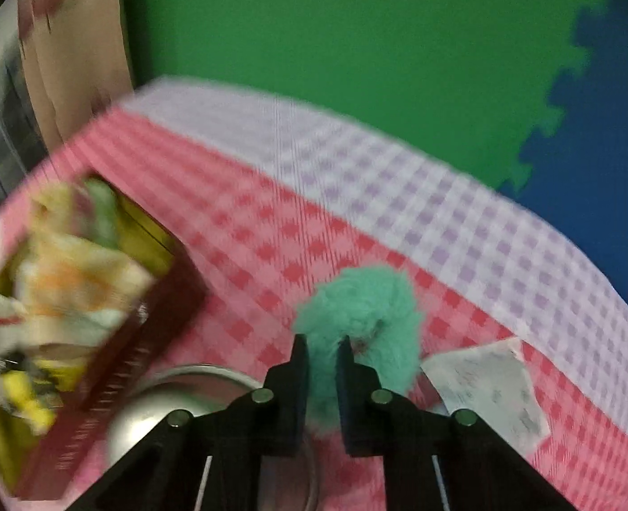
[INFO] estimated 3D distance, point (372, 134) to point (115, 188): 10.0 inches
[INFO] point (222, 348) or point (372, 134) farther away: point (372, 134)
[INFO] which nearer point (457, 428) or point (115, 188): point (457, 428)
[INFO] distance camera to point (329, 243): 7.8 inches
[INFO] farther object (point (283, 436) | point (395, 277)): point (395, 277)
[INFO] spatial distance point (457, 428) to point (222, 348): 5.3 inches
